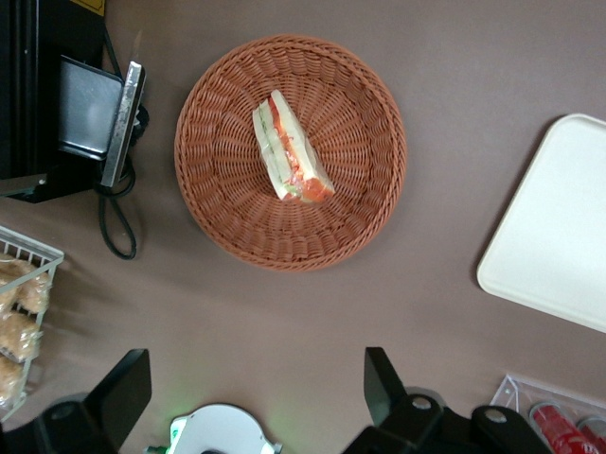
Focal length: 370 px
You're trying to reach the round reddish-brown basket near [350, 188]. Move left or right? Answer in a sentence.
To grasp the round reddish-brown basket near [350, 188], the jaws have to slide right.

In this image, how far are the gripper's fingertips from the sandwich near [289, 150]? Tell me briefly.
Distance from the fingertips to the sandwich near [289, 150]: 0.286 meters.

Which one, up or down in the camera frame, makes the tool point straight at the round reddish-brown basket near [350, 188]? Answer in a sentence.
For pointing at the round reddish-brown basket near [350, 188], the required shift in the wrist image is up.

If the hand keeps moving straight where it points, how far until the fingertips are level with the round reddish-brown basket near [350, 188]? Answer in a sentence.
The forward offset of the round reddish-brown basket near [350, 188] from the gripper's fingertips along the gripper's axis is 0.357 meters.

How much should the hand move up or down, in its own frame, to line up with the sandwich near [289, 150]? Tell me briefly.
Shift 0.100 meters up.

